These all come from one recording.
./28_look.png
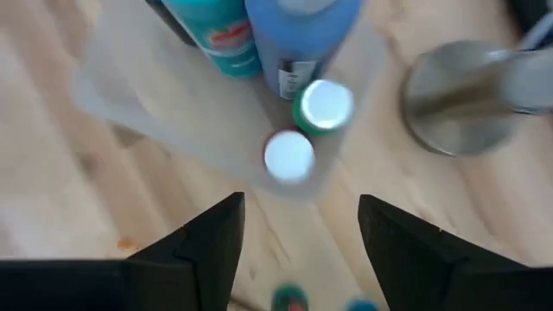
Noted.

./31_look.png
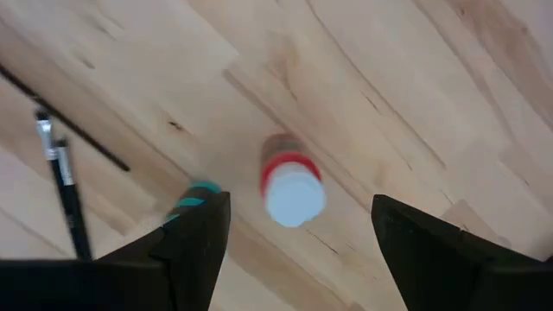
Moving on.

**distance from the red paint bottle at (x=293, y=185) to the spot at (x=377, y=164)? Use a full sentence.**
Measured in 3D, the distance from the red paint bottle at (x=293, y=185) to the spot at (x=377, y=164) is 12.8 centimeters.

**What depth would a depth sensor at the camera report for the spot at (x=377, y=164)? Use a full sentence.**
In this image, the depth of the spot at (x=377, y=164) is roughly 22.8 centimeters.

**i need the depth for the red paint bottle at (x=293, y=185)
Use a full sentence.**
The red paint bottle at (x=293, y=185) is at a depth of 12.4 centimeters.

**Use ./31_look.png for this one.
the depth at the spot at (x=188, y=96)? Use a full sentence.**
Seen from the camera, the spot at (x=188, y=96) lies at a depth of 21.1 centimeters.

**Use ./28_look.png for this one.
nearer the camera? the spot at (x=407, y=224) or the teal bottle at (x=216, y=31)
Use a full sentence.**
Looking at the spot at (x=407, y=224) and the teal bottle at (x=216, y=31), the camera sits closer to the spot at (x=407, y=224).

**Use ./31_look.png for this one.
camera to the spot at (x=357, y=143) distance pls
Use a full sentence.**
The camera is separated from the spot at (x=357, y=143) by 22.4 centimeters.

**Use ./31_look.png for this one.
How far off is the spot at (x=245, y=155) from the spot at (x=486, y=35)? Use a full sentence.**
A string stretched from the spot at (x=486, y=35) to the spot at (x=245, y=155) would measure 20.4 centimeters.

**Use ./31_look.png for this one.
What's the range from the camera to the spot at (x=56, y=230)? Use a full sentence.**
Looking through the camera, the spot at (x=56, y=230) is about 22.9 centimeters away.

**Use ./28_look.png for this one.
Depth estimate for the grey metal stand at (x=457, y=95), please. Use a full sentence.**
The grey metal stand at (x=457, y=95) has a depth from the camera of 20.7 centimeters.

